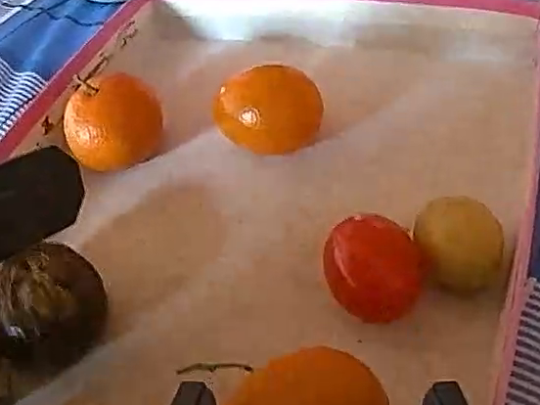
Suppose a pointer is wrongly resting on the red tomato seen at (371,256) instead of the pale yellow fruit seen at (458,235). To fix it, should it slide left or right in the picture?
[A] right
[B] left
A

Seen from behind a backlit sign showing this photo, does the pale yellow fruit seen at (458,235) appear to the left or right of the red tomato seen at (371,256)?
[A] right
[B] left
B

